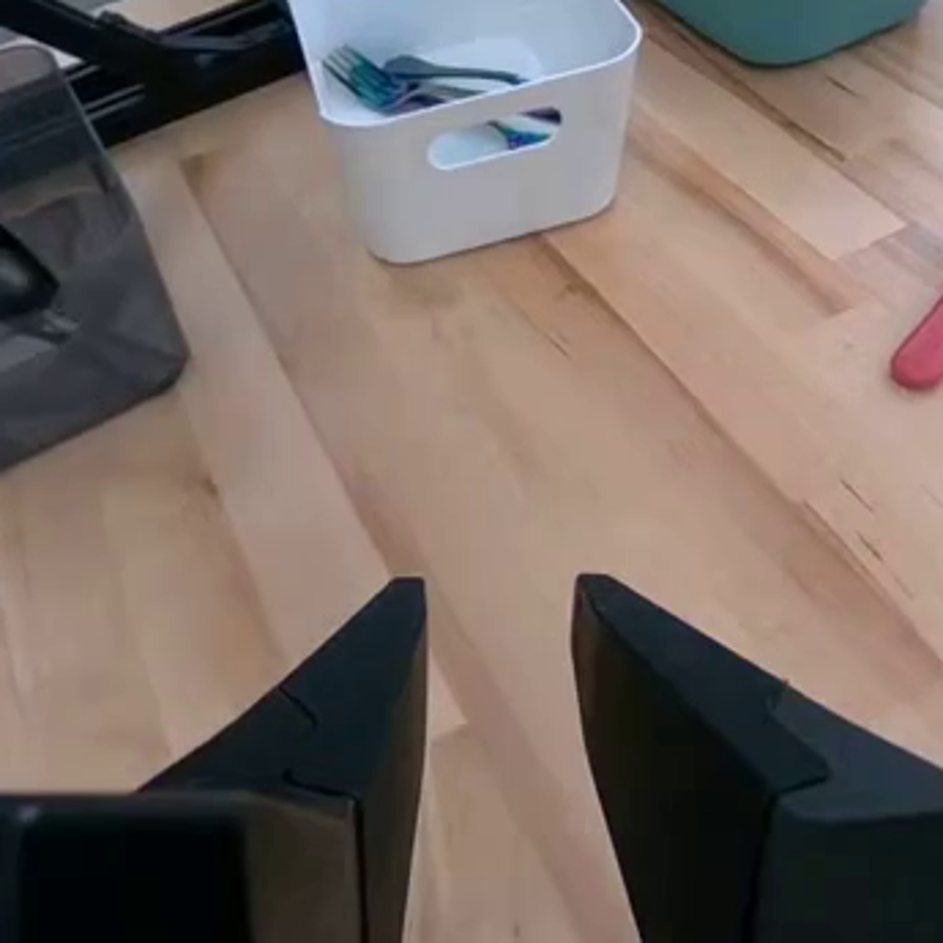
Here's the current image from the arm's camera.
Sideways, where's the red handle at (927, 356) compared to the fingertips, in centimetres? right by 18.2 centimetres
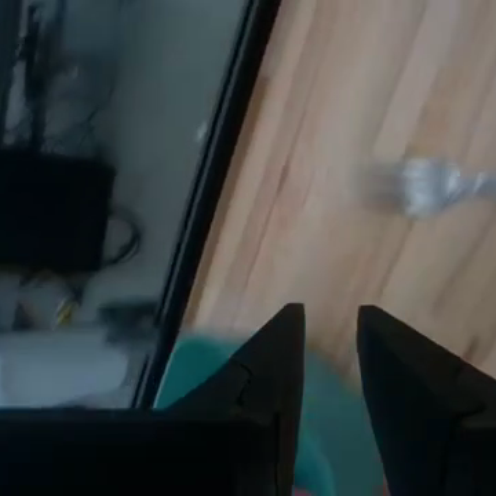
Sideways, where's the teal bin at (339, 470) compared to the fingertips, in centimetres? right by 1.0 centimetres
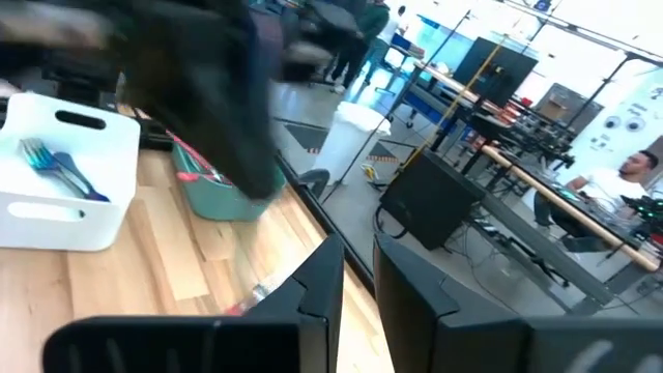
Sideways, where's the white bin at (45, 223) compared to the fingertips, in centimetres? left by 29.6 centimetres
